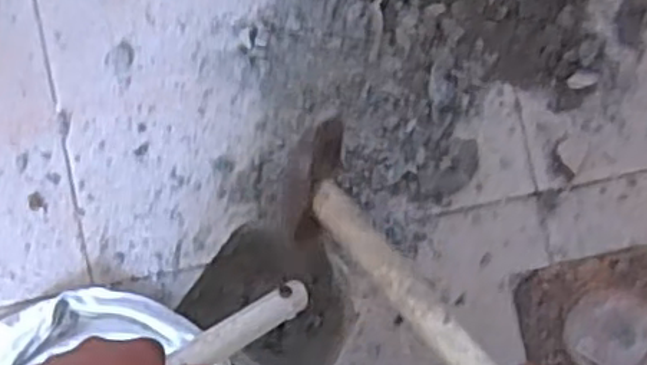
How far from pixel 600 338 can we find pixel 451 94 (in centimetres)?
17.8

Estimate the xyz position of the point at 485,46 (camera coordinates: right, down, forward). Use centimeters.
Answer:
(10.8, -9.0, 55.1)

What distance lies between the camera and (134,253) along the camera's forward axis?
1.824 ft

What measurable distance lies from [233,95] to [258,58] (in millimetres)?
30

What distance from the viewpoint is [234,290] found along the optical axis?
606mm

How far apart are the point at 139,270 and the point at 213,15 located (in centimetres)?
17.7

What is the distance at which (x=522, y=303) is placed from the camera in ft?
1.811

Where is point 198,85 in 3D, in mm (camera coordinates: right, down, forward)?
(-83, -65, 560)

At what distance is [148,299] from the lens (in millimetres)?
549

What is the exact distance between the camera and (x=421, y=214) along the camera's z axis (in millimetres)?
553

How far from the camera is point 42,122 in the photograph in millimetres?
561

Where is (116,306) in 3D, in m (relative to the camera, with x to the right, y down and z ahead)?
(-0.134, 0.080, 0.547)

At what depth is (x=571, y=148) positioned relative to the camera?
0.552 metres

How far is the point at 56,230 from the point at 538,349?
32.8 cm

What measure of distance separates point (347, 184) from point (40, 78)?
0.717 feet

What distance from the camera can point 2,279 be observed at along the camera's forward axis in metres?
0.557

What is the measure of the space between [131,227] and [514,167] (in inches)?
10.17

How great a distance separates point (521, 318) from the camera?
552mm
